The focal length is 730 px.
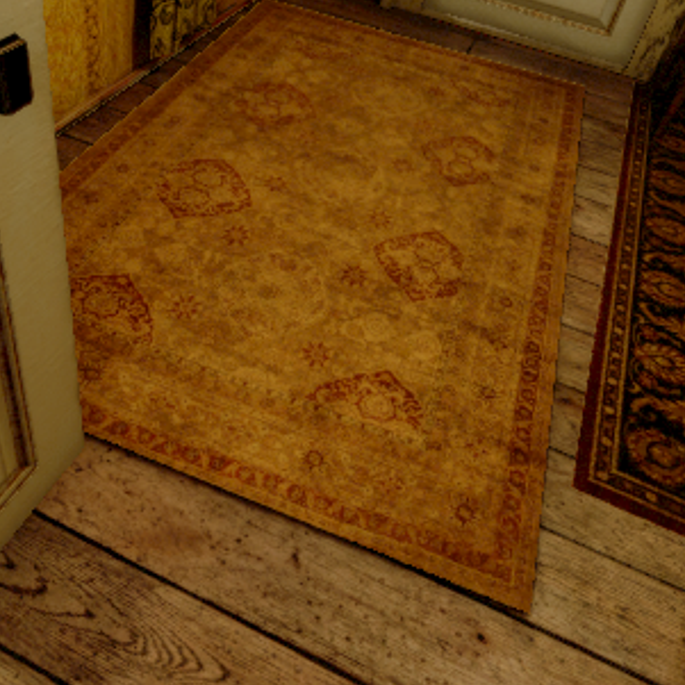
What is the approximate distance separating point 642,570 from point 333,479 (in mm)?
712

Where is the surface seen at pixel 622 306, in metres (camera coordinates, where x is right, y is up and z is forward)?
(0.87, 0.13, 2.34)

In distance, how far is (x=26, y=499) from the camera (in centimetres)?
149

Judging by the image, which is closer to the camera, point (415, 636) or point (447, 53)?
point (415, 636)

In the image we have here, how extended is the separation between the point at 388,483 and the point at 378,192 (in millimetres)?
1148

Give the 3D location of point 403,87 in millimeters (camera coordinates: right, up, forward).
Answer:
(269, 1134, 3092)

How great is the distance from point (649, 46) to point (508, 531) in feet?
9.09

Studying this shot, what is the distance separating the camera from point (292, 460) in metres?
1.75

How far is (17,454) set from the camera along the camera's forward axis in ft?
4.66

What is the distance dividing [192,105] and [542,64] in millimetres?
1845

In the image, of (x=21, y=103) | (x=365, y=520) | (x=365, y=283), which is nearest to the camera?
(x=21, y=103)

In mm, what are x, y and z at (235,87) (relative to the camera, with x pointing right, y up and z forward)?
(-442, 1059, 2858)

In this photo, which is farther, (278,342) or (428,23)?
(428,23)

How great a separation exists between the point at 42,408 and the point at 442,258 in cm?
136

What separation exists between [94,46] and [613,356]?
201cm

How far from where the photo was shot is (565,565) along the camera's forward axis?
67.9 inches

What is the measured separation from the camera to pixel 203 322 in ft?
6.51

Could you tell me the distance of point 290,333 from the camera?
2.01m

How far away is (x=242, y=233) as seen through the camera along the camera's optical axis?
7.40ft

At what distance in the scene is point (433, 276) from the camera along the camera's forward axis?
7.46ft

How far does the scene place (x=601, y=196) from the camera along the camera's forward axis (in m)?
2.78

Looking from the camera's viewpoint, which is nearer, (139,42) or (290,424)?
(290,424)

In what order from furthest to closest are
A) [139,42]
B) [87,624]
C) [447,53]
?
1. [447,53]
2. [139,42]
3. [87,624]
